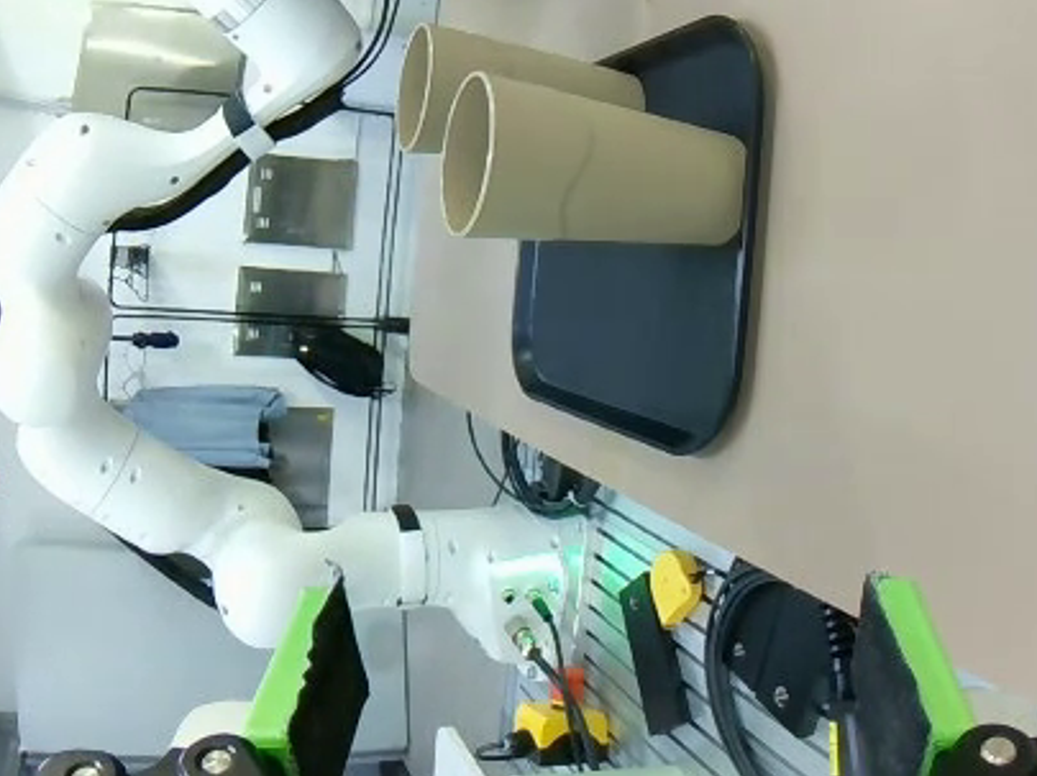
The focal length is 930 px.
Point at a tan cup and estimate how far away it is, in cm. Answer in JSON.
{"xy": [541, 165], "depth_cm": 44.4}
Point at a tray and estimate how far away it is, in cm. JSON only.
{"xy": [631, 331], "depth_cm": 63.3}
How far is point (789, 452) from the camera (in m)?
0.473
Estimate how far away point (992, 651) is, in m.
0.340
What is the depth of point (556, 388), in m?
0.739
